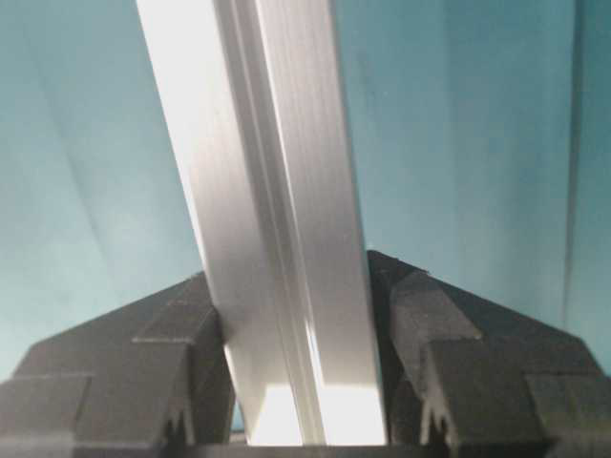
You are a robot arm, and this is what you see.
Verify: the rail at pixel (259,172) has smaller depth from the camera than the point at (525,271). yes
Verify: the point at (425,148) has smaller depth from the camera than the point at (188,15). no
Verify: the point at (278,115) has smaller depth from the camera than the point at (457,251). yes
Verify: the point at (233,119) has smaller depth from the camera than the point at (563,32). yes
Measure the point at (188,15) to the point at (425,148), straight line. 330 mm
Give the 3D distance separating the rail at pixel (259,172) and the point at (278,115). 10 mm
